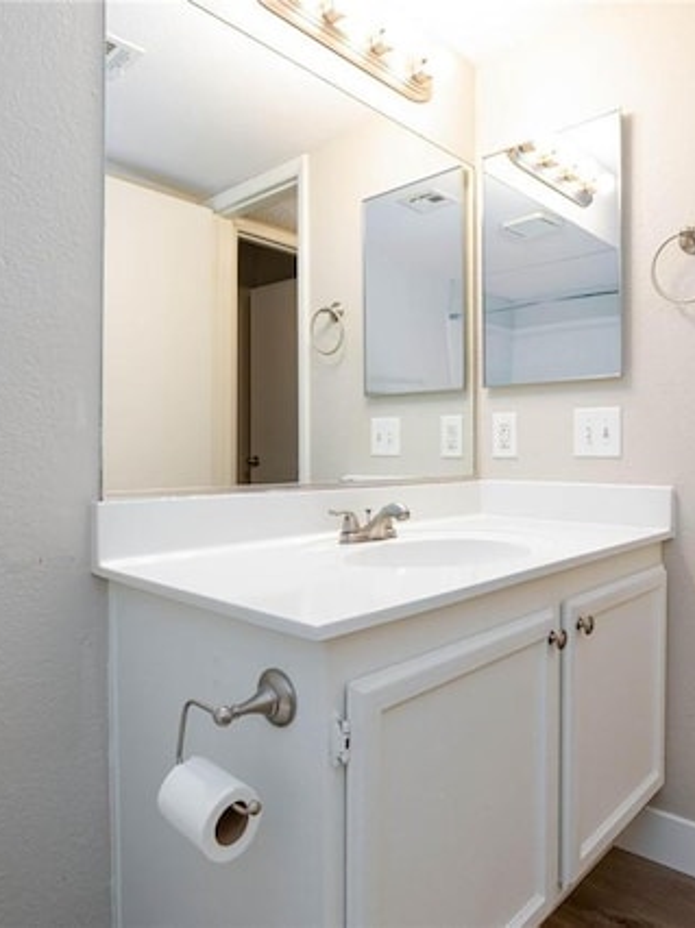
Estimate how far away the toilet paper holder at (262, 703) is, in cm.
79.0
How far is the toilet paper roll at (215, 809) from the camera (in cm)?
75.4
